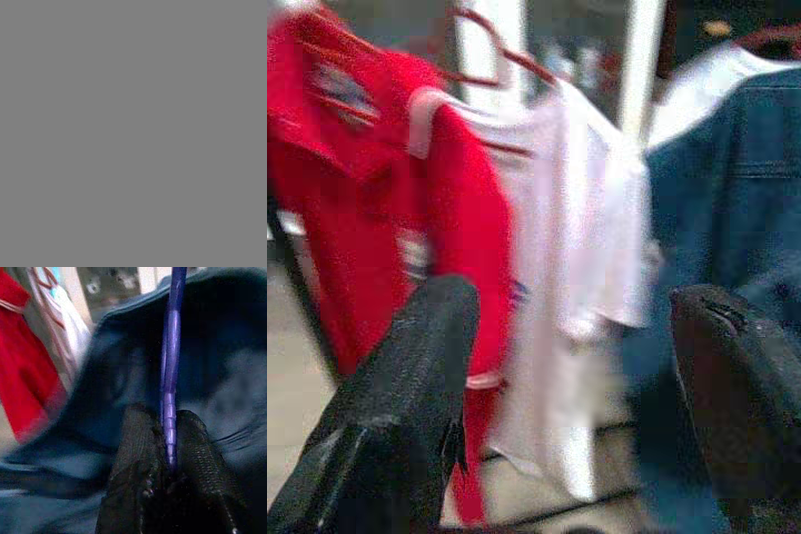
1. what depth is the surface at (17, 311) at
I'd estimate 0.378m.
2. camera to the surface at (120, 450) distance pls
It's about 0.066m away.
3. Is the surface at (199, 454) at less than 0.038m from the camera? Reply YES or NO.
NO
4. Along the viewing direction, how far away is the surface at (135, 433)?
0.069m, roughly.
